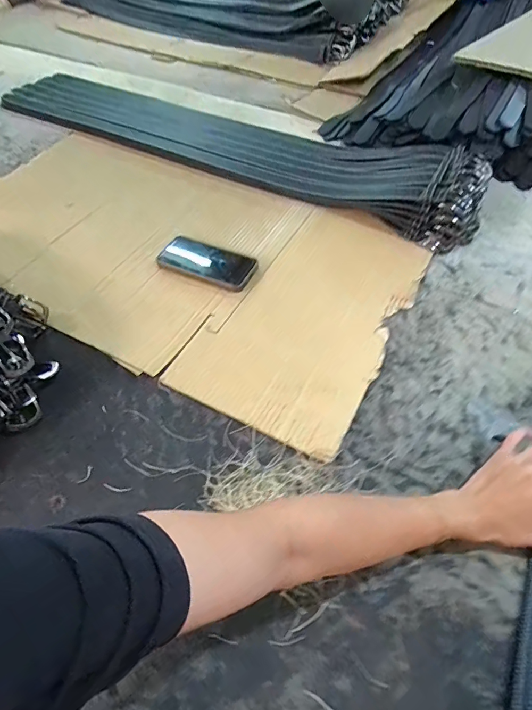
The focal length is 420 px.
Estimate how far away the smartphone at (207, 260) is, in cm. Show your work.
Edges: (162, 249), (251, 279)
Real span across the line of sight ≈ 15.8 cm
Apparent span = √((251 - 162)² + (279 - 249)²) = 94 px
Depth = focal length × real span / apparent span = 420 × 15.8 / 94 = 70.6 cm
